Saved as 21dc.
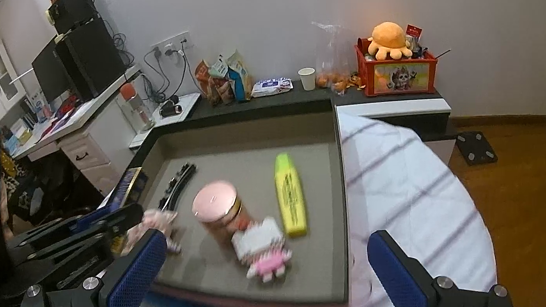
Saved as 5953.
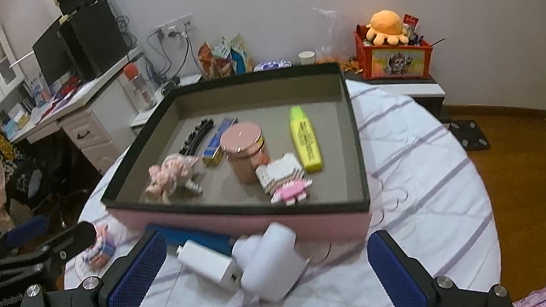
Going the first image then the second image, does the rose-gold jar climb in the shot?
yes

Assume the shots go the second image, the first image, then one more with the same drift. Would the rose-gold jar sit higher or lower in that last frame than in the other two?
lower

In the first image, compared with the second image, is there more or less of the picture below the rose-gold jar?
less

